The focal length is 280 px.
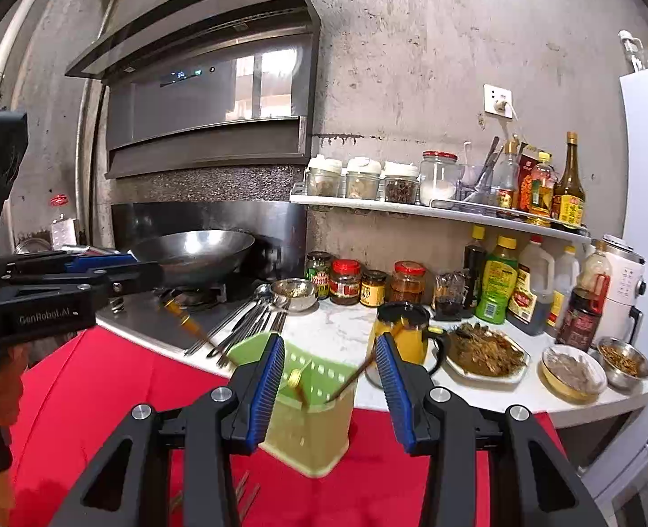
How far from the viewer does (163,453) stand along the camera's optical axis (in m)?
0.06

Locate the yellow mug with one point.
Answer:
(404, 330)

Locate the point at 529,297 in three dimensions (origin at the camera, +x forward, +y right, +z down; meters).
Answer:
(0.579, 0.543, 0.086)

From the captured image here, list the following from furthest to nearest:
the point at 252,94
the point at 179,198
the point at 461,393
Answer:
the point at 179,198 > the point at 252,94 > the point at 461,393

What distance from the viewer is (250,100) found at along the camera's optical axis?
65.8cm

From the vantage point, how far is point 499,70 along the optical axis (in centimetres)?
51.5

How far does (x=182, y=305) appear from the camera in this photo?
63.1 cm

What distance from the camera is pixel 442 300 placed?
0.67 m

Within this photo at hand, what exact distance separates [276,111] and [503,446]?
0.78 meters

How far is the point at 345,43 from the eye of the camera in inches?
23.65

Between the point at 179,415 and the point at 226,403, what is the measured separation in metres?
0.02

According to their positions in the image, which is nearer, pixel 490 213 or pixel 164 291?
pixel 490 213

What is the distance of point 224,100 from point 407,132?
1.731ft

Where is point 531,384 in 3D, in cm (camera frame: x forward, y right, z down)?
(39.6, 41.4, 23.8)

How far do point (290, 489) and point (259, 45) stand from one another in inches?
37.88

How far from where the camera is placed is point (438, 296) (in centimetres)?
68.4

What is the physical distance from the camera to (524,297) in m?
0.60

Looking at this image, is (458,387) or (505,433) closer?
(505,433)
